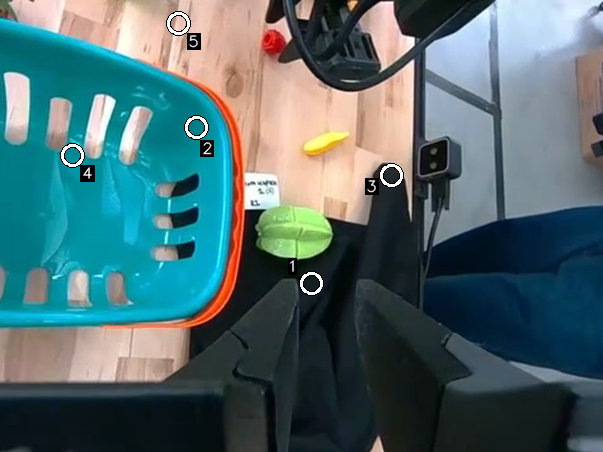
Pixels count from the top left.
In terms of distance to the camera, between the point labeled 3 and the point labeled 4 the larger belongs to the point labeled 3.
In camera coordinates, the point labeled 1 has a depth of 39.5 centimeters.
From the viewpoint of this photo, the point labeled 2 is 30.3 centimeters away.
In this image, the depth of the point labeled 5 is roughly 38.7 centimeters.
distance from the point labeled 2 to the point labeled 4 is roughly 10.4 centimeters
